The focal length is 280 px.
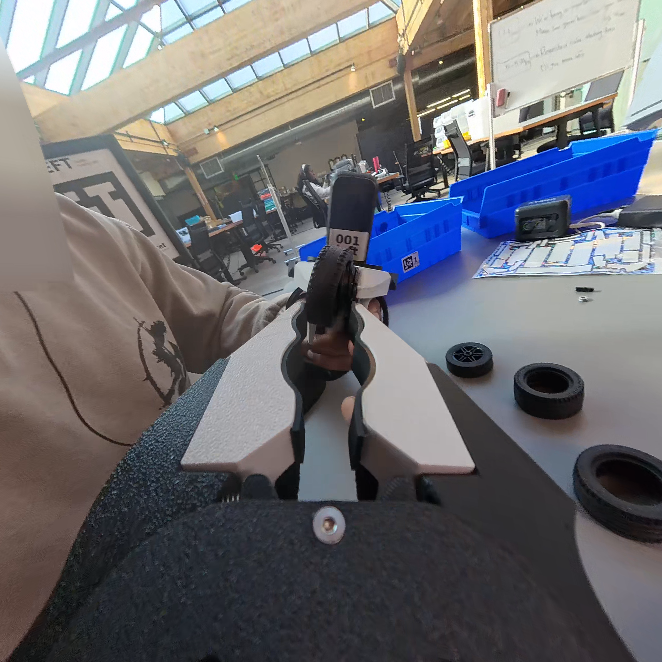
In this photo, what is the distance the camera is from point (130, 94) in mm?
4395

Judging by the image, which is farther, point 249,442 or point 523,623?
point 249,442

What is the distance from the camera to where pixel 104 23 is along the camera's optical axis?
13.097ft

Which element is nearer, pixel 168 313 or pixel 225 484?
pixel 225 484

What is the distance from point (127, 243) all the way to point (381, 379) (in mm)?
374

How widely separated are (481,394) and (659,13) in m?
5.80

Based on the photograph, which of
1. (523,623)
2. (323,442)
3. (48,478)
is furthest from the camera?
(323,442)

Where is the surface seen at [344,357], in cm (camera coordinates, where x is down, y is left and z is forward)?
(2.4, -1.3, 24.9)

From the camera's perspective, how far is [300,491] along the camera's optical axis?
22.7 centimetres

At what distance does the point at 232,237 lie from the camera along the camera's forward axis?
4.95 meters

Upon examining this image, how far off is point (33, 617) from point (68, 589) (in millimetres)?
181

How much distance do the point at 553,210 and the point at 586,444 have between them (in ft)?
1.42

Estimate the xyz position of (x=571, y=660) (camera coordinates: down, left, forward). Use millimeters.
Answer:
(43, -32, 37)

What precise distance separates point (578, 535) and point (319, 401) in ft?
0.73

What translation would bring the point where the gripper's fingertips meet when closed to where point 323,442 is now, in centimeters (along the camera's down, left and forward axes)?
(12.0, 0.7, 11.0)

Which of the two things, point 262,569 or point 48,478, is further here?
point 48,478

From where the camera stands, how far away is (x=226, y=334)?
0.39 m

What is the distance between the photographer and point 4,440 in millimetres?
159

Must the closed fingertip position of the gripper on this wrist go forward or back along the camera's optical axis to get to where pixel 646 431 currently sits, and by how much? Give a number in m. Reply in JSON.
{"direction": "forward", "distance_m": 0.030}

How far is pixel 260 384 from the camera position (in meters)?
0.08

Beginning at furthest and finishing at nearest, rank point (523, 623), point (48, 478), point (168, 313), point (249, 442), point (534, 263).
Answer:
point (534, 263) → point (168, 313) → point (48, 478) → point (249, 442) → point (523, 623)

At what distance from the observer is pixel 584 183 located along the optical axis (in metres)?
0.51

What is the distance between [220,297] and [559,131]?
140.18 inches

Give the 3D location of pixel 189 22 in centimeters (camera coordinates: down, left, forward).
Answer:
(-526.5, 242.2, 474.1)

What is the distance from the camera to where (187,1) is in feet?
14.88

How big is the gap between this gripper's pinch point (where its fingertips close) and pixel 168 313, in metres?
0.30

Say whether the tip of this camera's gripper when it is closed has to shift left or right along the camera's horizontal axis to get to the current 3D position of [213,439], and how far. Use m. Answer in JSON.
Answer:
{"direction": "left", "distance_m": 0.029}
